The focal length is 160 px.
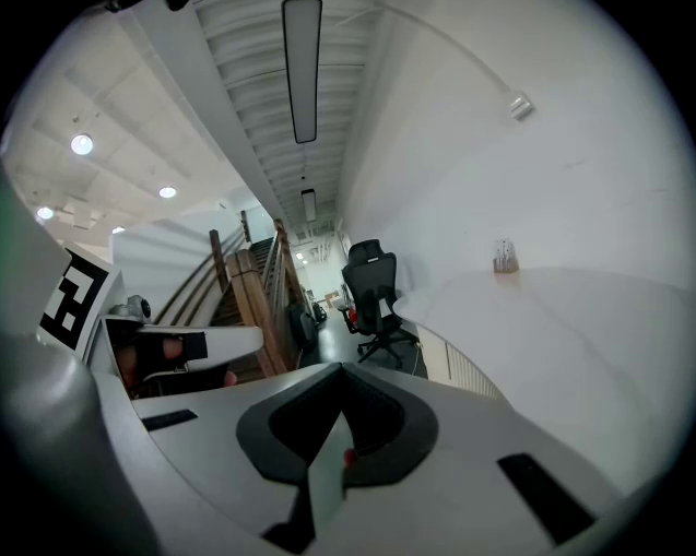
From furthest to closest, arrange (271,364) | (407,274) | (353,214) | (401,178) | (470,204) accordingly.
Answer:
(353,214)
(407,274)
(401,178)
(271,364)
(470,204)

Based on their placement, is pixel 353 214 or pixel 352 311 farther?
pixel 353 214

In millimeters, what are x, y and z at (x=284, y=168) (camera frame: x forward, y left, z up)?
(2099, 937, 1621)

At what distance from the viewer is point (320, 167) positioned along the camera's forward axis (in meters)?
2.39

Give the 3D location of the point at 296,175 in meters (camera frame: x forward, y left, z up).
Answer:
(2.369, 0.833, 1.671)

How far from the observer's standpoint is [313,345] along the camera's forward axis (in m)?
2.51

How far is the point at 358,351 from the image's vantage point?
6.280 ft

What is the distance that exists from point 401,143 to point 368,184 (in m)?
0.80

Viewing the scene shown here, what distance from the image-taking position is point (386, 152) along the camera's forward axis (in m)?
1.22

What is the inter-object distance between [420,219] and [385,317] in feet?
2.85

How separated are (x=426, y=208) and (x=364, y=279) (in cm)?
75.5

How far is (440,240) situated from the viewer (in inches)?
38.47

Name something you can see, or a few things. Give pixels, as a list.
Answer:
- table (545, 326)

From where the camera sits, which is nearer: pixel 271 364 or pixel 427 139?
pixel 427 139

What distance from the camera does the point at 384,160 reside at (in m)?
1.29

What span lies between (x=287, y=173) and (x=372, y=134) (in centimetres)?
150.8

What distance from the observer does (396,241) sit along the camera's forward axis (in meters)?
1.58

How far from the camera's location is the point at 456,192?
741 mm
